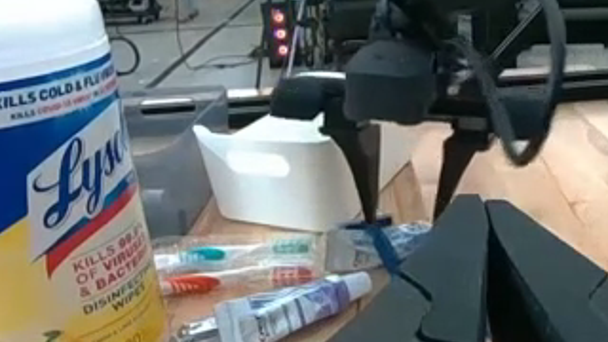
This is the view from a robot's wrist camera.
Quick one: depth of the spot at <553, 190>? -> ~469mm
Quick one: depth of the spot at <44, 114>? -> ~263mm
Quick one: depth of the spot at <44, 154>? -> ~268mm
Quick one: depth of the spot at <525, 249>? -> ~81mm
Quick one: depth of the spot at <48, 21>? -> ~256mm
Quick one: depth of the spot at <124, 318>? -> ~311mm
